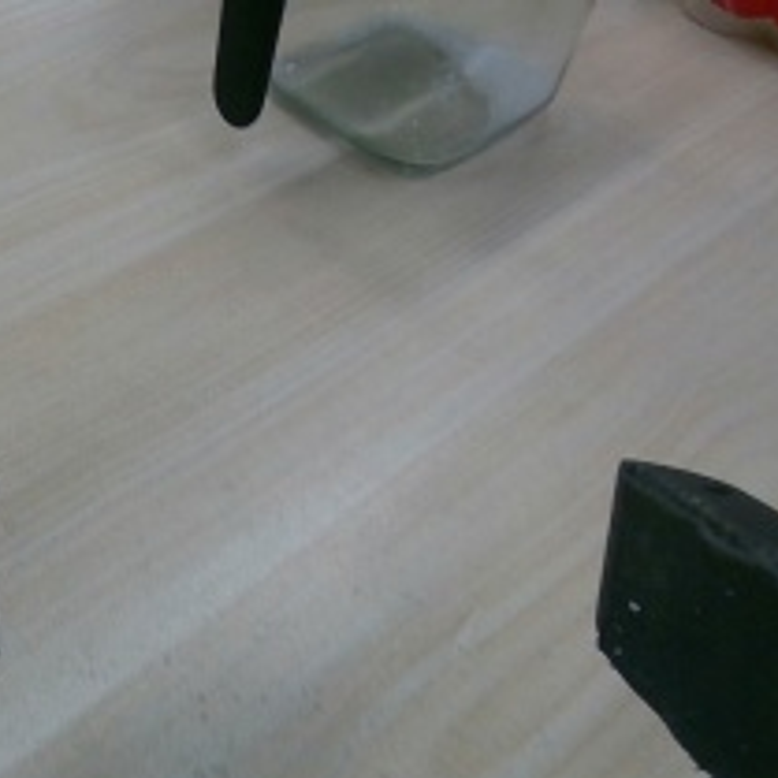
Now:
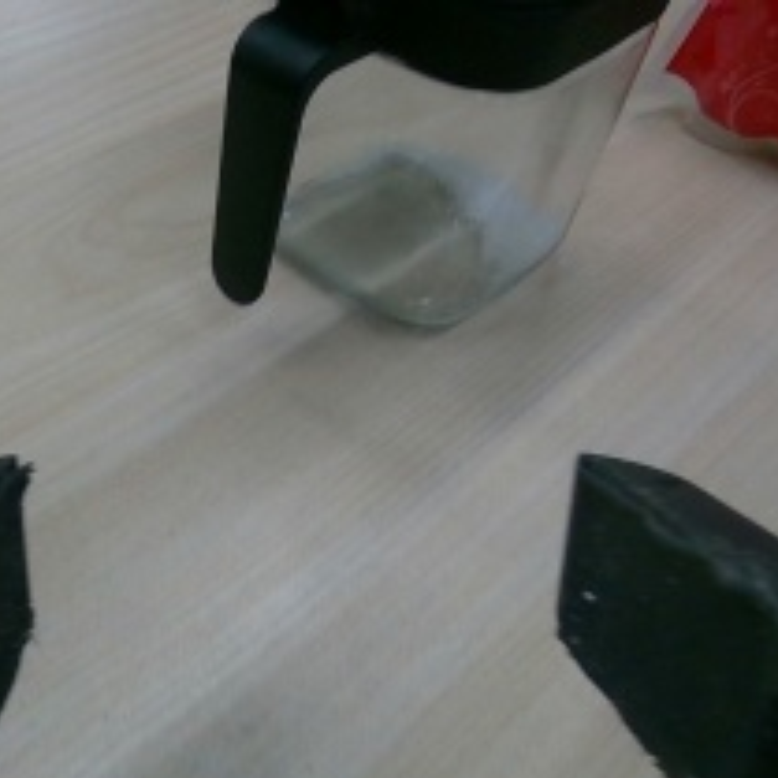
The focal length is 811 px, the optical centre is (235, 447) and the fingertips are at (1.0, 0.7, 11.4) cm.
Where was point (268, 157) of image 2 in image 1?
out of view
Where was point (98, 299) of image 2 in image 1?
[106, 132]
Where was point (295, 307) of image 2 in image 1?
[293, 146]
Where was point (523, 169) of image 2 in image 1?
[513, 34]
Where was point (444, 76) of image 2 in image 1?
out of view
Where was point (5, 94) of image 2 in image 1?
out of view
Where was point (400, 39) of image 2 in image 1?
out of view
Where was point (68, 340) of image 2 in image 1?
[76, 165]
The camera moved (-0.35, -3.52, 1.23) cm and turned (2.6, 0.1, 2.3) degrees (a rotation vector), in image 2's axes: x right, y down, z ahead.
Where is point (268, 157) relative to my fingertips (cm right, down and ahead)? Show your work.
In image 1: out of view, so can't triangulate
Depth ≈ 16.3 cm
Right of the camera = (x − centre x) × depth / focal length = (268 − 235) × 16.3 / 811 = 0.7 cm
Down from the camera = (y − centre y) × depth / focal length = (157 − 447) × 16.3 / 811 = -5.8 cm
Offset = (right, down, depth) − fingertips = (0.7, -5.8, 16.3) − (1.0, 0.7, 11.4) = (-0.3, -6.5, 4.9) cm
Between the fingers? no
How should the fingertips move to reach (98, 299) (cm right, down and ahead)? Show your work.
In image 1: (106, 132)
Lens distortion: small
Without the rotation = (106, 132) rotated by (-2.6, -0.1, -2.3) degrees = (95, 179)
Disparity in y = 179 − 299 = -120 px
Pixels from centre = 179 − 447 = -268 px
Depth = (focal length × move down − pixels from centre × move ahead) / disparity = (811 × (-3.52) − (-268) × 1.23) / (-120) = (-2854.72 − (-329.64)) / (-120) = -2525.08 / (-120) = 21.0 cm
Right of the camera = (x − centre x) × depth / focal length = (98 − 235) × 21.0 / 811 = -3.5 cm
Down from the camera = (y − centre y) × depth / focal length = (299 − 447) × 21.0 / 811 = -3.8 cm
Offset = (right, down, depth) − fingertips = (-3.5, -3.8, 21.0) − (1.0, 0.7, 11.4) = (-4.5, -4.5, 9.6) cm
Between the fingers? no
